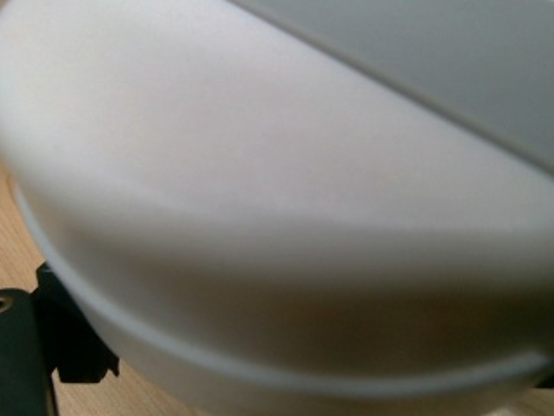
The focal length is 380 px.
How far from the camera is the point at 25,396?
1.87 inches

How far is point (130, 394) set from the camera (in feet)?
0.431

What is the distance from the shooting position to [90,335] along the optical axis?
7.4 cm

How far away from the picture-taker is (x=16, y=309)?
0.064 m

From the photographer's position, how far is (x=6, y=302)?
2.57 inches
